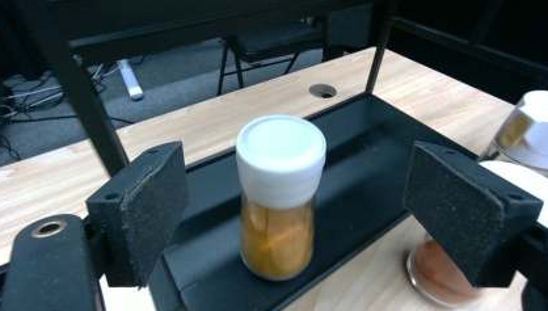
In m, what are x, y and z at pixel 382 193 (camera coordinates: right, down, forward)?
(0.124, 0.044, 0.327)

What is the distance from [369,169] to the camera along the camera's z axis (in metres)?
0.354

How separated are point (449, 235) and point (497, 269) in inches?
0.56

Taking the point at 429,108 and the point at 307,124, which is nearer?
the point at 307,124

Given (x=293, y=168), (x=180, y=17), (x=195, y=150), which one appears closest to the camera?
(x=293, y=168)

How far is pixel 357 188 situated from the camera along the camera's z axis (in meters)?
0.333

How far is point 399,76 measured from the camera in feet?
1.841

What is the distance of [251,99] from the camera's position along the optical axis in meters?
0.494

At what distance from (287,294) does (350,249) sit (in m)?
0.075

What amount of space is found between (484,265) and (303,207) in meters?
0.128

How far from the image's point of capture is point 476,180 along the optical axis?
2.91 inches

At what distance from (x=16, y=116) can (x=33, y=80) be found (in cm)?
37.7

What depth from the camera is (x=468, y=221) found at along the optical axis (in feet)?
0.246

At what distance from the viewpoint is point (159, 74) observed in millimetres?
1821

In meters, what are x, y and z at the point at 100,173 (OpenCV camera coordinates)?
(-0.221, 0.023, 0.360)

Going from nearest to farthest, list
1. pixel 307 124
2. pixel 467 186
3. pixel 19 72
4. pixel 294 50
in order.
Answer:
pixel 467 186
pixel 307 124
pixel 294 50
pixel 19 72

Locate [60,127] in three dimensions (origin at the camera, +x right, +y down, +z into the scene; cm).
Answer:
(-105.7, -13.7, 140.2)

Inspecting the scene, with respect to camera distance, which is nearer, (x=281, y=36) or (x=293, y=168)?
(x=293, y=168)

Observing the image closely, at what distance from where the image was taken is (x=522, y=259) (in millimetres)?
66

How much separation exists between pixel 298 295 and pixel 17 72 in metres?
2.214

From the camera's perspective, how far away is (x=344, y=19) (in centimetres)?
116.7

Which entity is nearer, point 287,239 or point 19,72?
point 287,239

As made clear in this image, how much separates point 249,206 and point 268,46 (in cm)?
107.0
